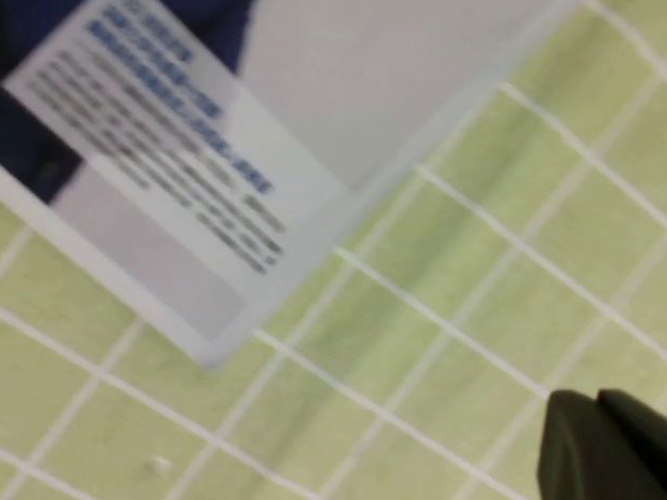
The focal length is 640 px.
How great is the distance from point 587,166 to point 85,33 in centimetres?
18.2

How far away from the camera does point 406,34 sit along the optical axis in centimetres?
22.5

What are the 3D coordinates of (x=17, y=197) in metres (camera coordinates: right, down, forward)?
(-0.103, -0.017, 0.211)

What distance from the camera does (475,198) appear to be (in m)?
0.239

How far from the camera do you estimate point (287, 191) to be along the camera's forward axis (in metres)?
0.226

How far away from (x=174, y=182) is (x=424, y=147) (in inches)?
3.50

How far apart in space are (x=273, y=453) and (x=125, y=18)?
16.0 centimetres

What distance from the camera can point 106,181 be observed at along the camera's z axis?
21.5 centimetres

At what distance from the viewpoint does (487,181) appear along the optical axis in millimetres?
239

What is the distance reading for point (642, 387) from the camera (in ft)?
0.863

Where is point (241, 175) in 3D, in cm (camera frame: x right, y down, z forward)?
(-3.2, -2.6, 22.2)

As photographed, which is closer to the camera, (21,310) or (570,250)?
(21,310)

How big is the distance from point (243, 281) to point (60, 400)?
0.075 m

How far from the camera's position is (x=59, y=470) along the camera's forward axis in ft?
0.735

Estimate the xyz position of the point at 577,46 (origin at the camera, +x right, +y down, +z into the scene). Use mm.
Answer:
(88, -74, 237)

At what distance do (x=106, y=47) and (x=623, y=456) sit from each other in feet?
0.627

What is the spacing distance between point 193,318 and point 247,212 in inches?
1.65

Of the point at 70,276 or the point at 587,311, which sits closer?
the point at 70,276

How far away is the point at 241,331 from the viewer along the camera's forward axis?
229 mm

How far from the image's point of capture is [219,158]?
22.0 cm

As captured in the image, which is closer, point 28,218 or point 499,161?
point 28,218
